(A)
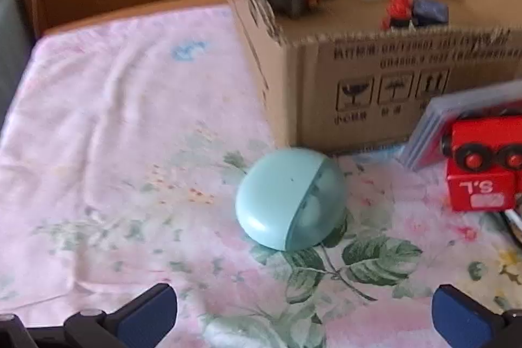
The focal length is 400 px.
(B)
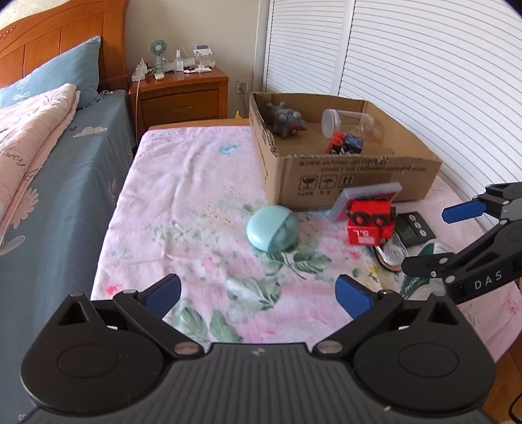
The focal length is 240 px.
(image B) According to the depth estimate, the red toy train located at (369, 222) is 227 millimetres from the camera.
